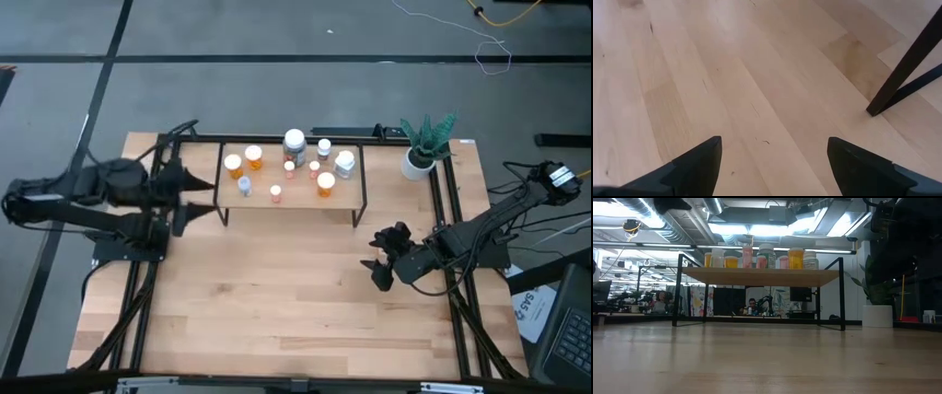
* **jaws-to-shelf leg seen at x=912, y=61 translation (centimeters):** right: 9, up: 4, forward: 4
